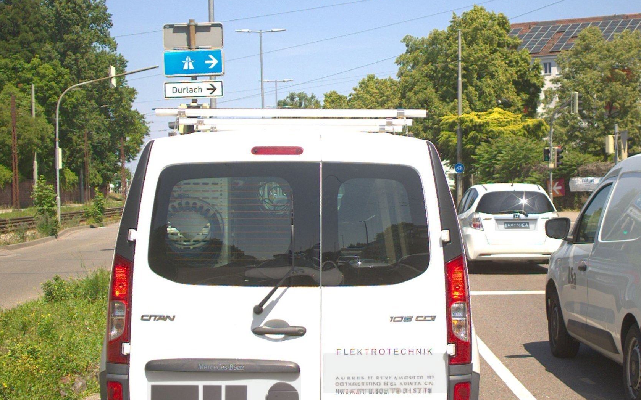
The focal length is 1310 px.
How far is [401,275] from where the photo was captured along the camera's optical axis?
615 centimetres

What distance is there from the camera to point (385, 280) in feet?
20.9

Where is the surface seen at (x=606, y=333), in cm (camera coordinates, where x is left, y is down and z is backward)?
(-211, 98, -963)

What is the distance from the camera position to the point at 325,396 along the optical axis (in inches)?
220

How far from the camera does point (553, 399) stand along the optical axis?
9.28 meters

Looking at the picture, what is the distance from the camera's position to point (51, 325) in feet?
40.1

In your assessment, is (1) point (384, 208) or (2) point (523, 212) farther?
(2) point (523, 212)

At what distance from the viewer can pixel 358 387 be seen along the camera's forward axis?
18.4 ft

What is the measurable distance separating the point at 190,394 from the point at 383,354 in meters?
0.84

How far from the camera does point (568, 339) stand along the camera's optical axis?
11.2 m

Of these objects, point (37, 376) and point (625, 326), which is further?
point (625, 326)

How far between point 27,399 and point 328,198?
3184 millimetres

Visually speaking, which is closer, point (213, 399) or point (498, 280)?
point (213, 399)

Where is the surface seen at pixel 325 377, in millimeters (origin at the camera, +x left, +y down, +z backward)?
(-23, 754, -5594)

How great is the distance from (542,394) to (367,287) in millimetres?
4271

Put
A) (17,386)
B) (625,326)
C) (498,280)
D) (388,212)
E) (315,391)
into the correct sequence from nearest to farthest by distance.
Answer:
(315,391) → (388,212) → (17,386) → (625,326) → (498,280)

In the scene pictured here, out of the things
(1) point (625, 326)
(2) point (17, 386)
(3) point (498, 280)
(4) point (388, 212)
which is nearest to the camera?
(4) point (388, 212)

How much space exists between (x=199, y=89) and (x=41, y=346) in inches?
653

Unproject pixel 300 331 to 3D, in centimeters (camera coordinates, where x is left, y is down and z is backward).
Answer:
(8, 56, -562)

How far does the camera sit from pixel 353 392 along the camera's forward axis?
5.60 metres

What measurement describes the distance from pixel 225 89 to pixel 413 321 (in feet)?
68.5

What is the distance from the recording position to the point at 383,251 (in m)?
6.28

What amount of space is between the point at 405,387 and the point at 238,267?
3.97 ft
